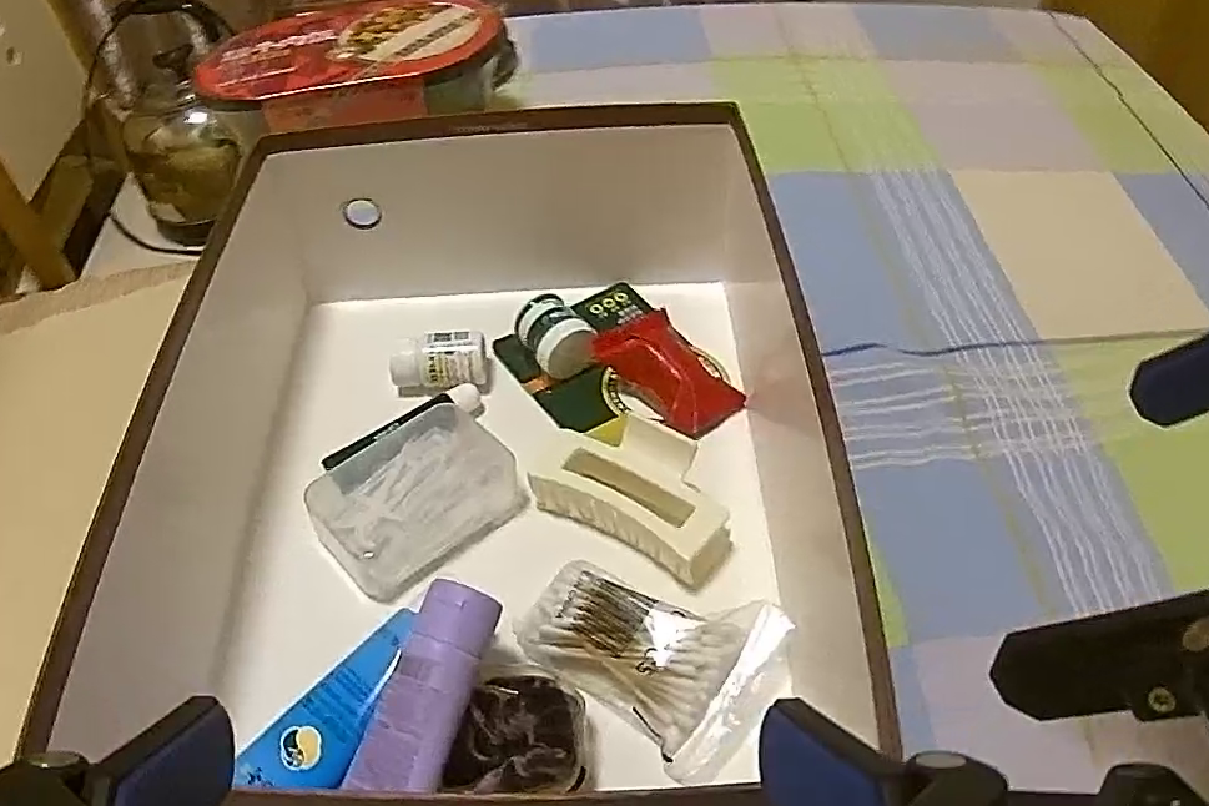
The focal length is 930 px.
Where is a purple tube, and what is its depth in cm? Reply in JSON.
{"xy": [423, 704], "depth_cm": 31.9}
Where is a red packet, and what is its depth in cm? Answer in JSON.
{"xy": [644, 349], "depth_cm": 43.2}
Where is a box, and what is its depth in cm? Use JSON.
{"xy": [207, 585], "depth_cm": 37.7}
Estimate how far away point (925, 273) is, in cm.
49.5
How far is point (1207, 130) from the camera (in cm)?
82.9
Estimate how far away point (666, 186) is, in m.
0.455
